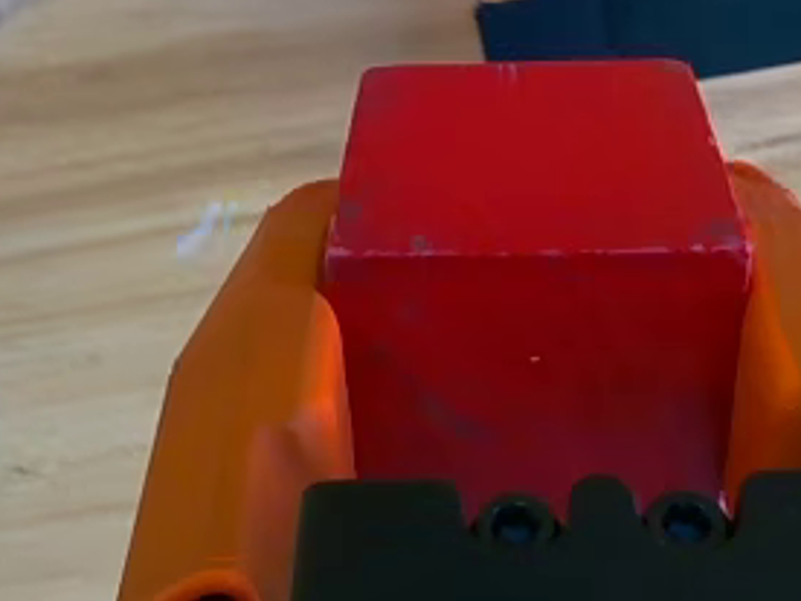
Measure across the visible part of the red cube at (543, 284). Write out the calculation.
Real size ≈ 4.0 cm
Edge pixels: (326, 291), (750, 279)
Apparent size = √((750 - 326)² + (291 - 279)²) = 424 px
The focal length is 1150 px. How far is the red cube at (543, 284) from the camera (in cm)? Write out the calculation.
Depth = focal length × real size / apparent size = 1150 × 4.0 / 424 = 10.8 cm
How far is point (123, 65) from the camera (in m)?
0.194
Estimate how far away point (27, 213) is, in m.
0.209
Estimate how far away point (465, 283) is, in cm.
10.9
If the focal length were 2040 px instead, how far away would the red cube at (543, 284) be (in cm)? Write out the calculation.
Depth = focal length × real size / apparent size = 2040 × 4.0 / 424 = 19.2 cm
